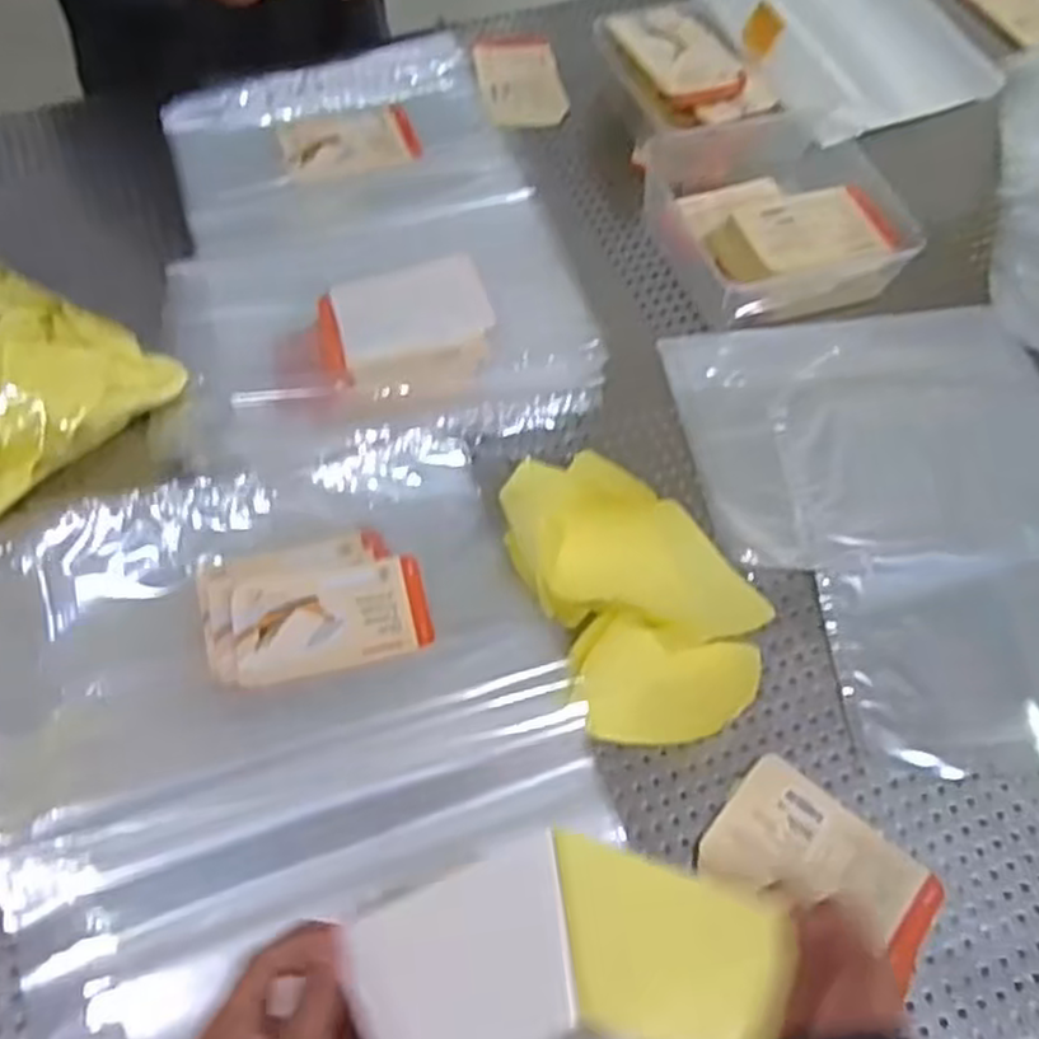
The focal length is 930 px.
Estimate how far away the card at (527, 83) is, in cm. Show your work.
Endpoints: (478, 84), (563, 84)
True size ≈ 9.0 cm
Size in the image = 563 - 478 = 85 px
Depth = focal length × true size / size in the image = 930 × 9.0 / 85 = 98.5 cm
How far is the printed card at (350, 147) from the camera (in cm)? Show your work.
Endpoints: (281, 157), (417, 134)
True size ≈ 13.6 cm
Size in the image = √((417 - 281)² + (157 - 134)²) = 138 px
Depth = focal length × true size / size in the image = 930 × 13.6 / 138 = 91.7 cm
